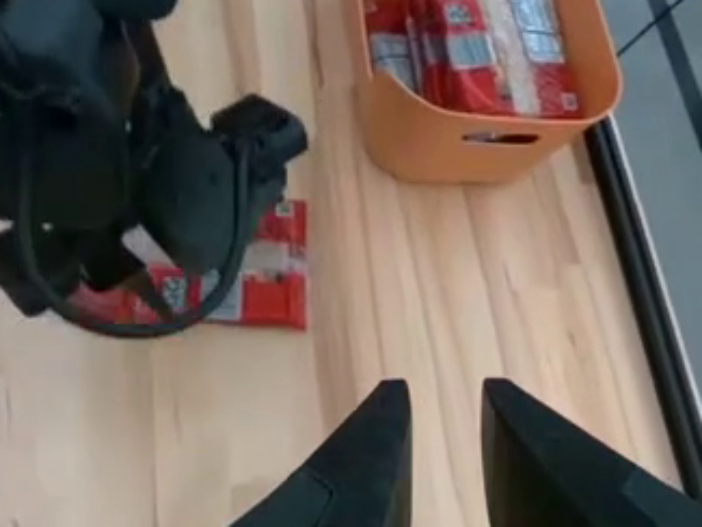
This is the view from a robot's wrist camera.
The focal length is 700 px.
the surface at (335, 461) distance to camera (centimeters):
7.5
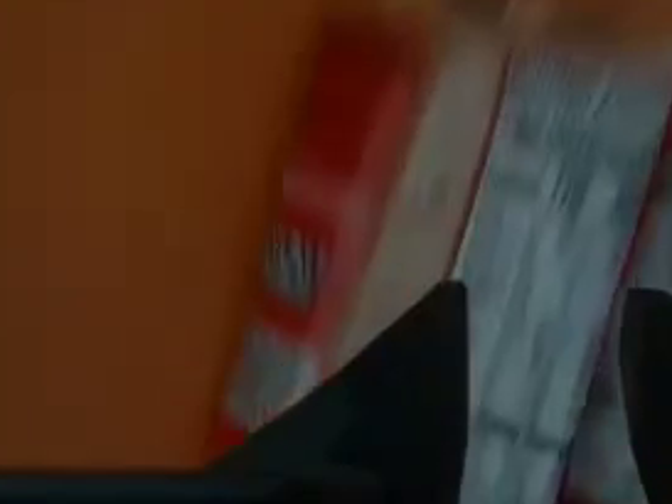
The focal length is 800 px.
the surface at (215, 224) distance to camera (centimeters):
22.0
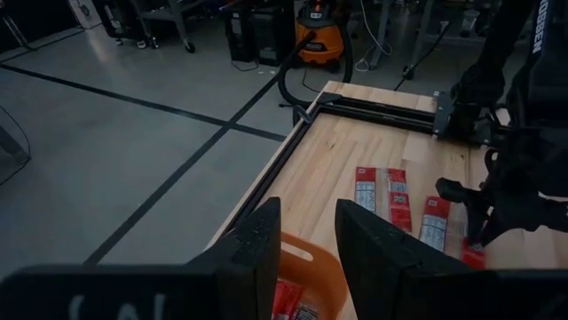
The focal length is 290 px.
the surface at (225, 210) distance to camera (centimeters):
176.8
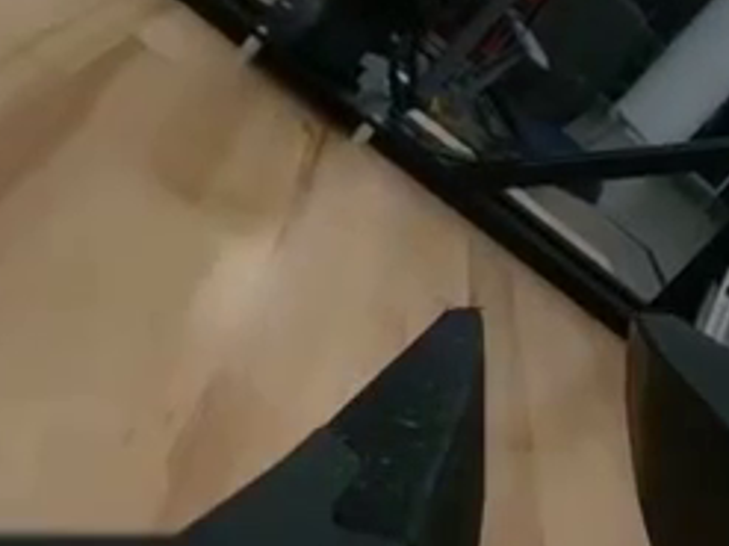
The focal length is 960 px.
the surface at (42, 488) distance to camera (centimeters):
31.3
